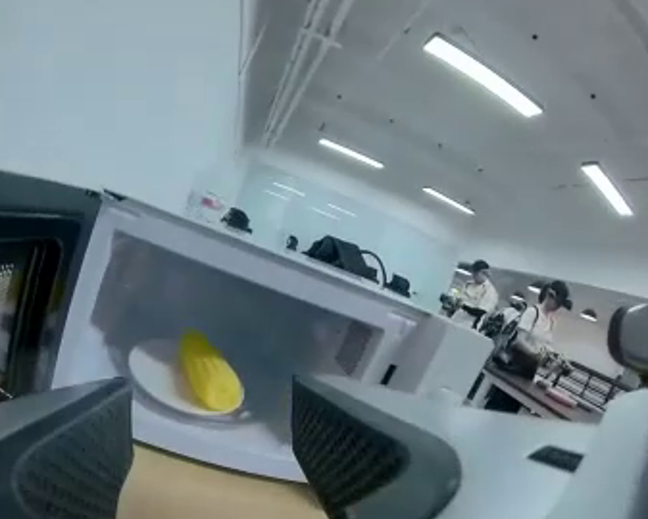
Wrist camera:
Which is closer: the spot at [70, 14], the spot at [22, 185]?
spot at [22, 185]
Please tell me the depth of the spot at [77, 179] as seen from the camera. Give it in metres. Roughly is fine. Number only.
0.45
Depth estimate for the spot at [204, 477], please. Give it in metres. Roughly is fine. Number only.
0.25
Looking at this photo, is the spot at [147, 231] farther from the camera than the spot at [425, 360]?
No.
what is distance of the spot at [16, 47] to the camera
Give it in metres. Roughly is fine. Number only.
0.17
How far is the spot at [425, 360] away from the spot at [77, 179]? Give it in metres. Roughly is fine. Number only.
0.68
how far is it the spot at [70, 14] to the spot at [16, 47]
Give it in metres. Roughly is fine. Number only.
0.12
